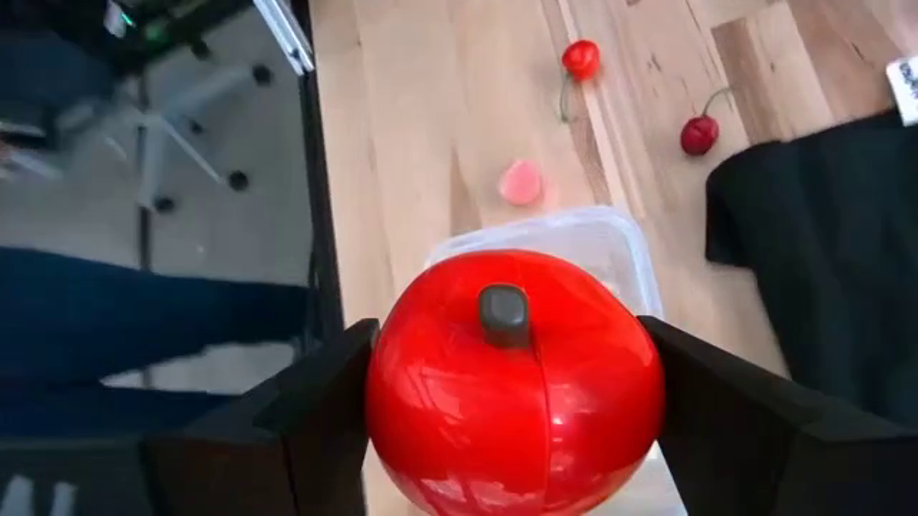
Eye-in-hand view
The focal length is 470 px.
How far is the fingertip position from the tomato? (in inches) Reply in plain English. approx 1.3 in
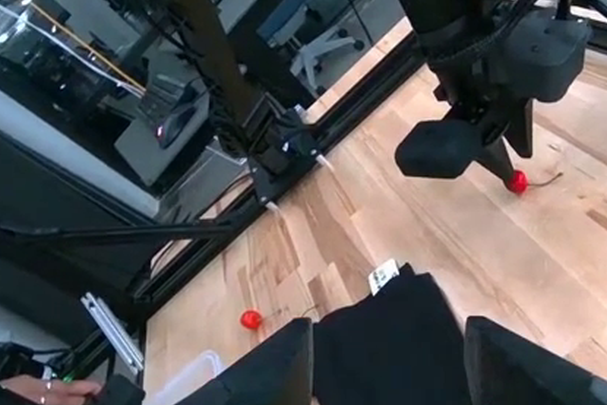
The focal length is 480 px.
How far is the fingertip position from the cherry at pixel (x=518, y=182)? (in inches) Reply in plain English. approx 15.0 in
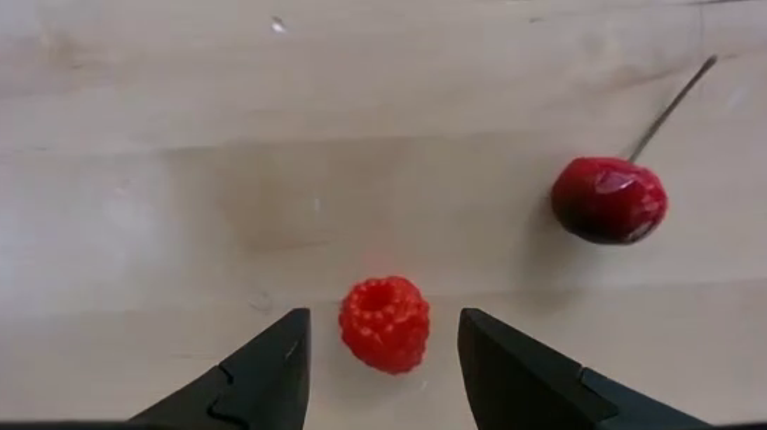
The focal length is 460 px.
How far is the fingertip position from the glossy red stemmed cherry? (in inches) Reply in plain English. approx 2.3 in
